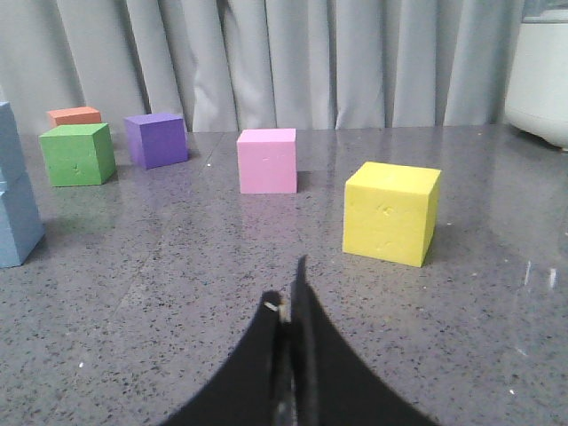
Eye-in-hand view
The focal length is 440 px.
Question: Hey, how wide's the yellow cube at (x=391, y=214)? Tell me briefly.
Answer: 71 millimetres, roughly.

